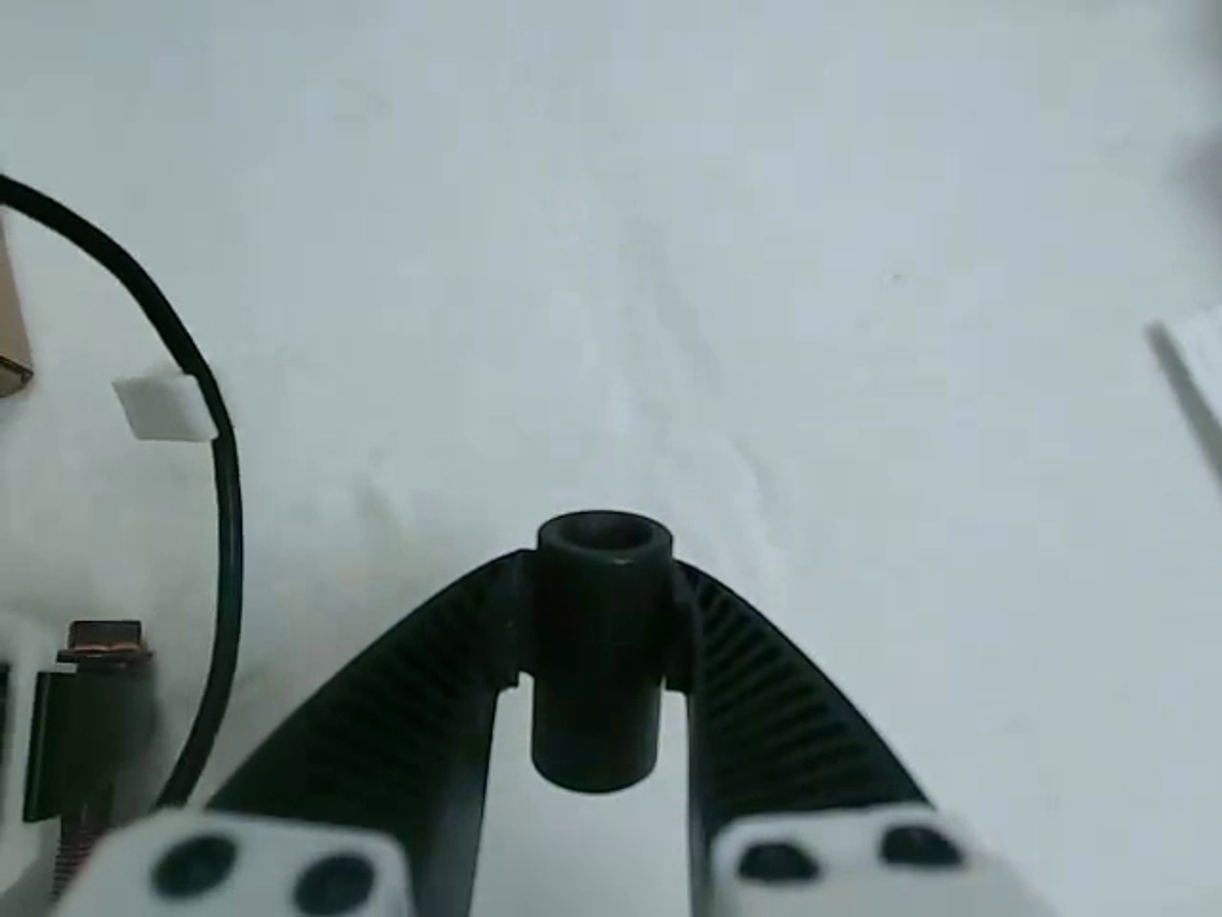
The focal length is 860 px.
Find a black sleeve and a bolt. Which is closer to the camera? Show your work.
Black sleeve: pixel (602, 660), depth ≈ 12.1 cm
Bolt: pixel (96, 660), depth ≈ 19.3 cm
Compare the depths: 12.1 < 19.3
Closer: black sleeve
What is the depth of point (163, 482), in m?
0.212
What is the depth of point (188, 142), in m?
0.234
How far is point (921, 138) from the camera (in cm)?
20.7
